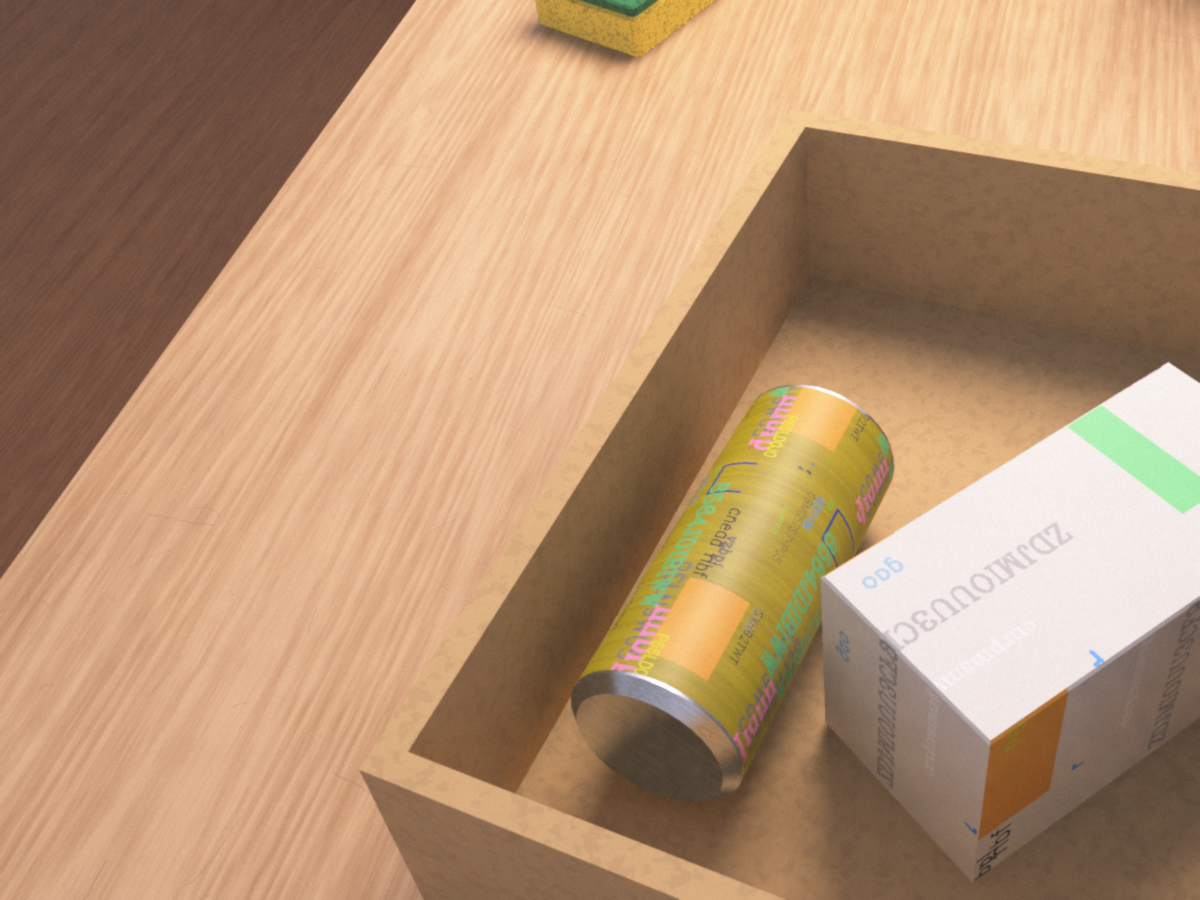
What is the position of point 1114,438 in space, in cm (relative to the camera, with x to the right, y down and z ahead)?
(14.4, -0.3, 39.3)

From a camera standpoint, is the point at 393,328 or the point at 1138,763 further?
the point at 393,328

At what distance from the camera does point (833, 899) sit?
38.8 cm

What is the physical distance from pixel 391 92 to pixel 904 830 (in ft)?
1.533

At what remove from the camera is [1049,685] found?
0.342 metres

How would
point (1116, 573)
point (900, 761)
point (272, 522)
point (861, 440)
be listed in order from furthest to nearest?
point (272, 522) → point (861, 440) → point (900, 761) → point (1116, 573)

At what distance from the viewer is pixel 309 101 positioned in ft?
6.328

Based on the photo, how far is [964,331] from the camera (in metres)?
0.534

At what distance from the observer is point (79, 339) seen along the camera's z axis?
1.637m

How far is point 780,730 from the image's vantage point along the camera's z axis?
1.400ft

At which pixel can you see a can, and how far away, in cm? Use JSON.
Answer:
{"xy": [734, 597], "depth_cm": 39.2}

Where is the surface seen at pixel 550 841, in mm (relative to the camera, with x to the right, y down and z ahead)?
(-12, 93, 332)

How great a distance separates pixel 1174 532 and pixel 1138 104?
320mm

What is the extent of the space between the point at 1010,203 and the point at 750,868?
252 millimetres

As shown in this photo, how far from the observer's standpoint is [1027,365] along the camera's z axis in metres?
0.518

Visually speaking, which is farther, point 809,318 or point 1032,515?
point 809,318

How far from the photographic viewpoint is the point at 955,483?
484mm

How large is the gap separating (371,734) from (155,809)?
71 millimetres
